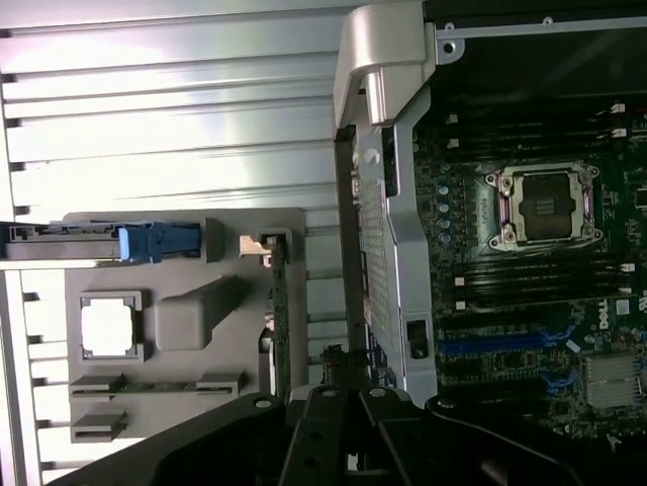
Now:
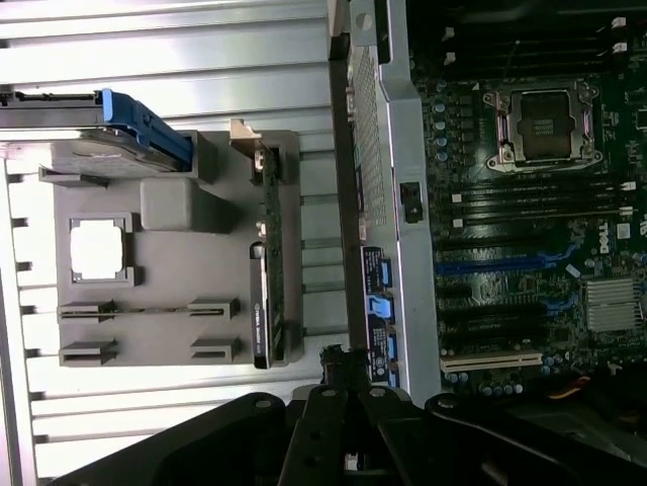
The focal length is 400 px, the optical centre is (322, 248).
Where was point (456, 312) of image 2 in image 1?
[458, 387]
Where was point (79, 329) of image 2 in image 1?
[90, 404]
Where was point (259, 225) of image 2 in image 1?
[267, 319]
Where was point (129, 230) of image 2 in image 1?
[139, 308]
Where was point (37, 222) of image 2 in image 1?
[48, 298]
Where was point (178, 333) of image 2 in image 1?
[187, 406]
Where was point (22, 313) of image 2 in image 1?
[33, 385]
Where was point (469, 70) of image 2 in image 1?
[472, 152]
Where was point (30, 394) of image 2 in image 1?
[41, 464]
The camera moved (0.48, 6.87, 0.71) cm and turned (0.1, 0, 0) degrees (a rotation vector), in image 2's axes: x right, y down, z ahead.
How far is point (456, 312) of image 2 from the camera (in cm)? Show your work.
Same point in image 1: (458, 387)
Lens distortion: small
Without the rotation = (458, 387) rotated by (-0.1, 0, 0) degrees = (458, 388)
Shift in y = 388 - 312 = 76 px
Pixels from centre = 388 - 248 = 140 px
Depth = (focal length · move down - pixels from centre · move ahead) / shift = (400 · 6.87 - 140 · 0.71) / 76 = (2748 - 99.4) / 76 = 2648.6 / 76 = 34.9 cm
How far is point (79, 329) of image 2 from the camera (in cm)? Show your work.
Same point in image 1: (90, 404)
Lens distortion: small
Without the rotation = (90, 404) rotated by (-0.1, 0, 0) degrees = (90, 405)
Shift in y = 405 - 329 = 76 px
Pixels from centre = 405 - 248 = 157 px
Depth = (focal length · move down - pixels from centre · move ahead) / shift = (400 · 6.87 - 157 · 0.71) / 76 = (2748 - 111.47) / 76 = 2636.53 / 76 = 34.7 cm
